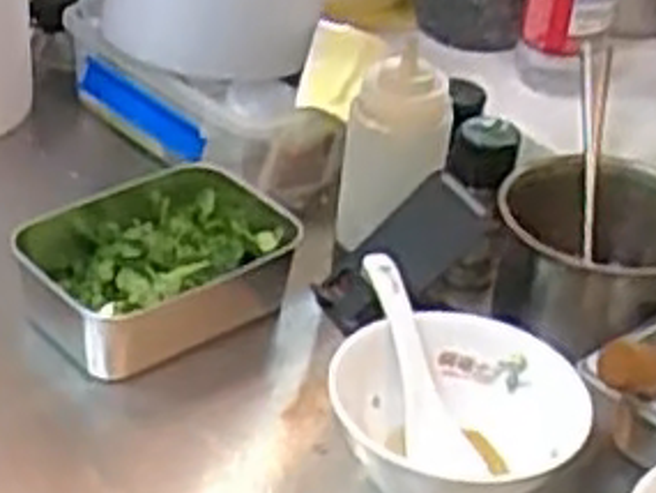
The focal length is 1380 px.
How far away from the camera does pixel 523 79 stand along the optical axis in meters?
1.171

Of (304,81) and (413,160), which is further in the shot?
(304,81)

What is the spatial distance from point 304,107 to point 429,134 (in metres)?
0.148

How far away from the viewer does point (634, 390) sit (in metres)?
0.844

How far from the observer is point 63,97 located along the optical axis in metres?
1.252

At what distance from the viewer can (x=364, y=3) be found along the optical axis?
4.249 ft

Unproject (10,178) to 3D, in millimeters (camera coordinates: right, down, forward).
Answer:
(-254, -56, 1095)

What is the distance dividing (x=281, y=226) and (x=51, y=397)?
0.711 feet

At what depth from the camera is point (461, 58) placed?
1181mm

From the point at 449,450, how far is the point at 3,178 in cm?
44.5

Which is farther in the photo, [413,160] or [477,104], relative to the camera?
[477,104]

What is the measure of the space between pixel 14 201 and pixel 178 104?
0.151 m

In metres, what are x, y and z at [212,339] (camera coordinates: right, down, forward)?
(-0.078, 0.064, 0.944)

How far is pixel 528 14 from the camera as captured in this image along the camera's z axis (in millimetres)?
1156

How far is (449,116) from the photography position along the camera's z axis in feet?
3.164

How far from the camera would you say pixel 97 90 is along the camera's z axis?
1175 millimetres

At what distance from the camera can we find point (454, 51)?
117.8 cm

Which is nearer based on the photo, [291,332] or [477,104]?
[291,332]

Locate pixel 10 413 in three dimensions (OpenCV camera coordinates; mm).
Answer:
(-206, 108, 882)

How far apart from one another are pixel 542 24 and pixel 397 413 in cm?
42.2

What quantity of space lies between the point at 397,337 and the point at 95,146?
42.5cm
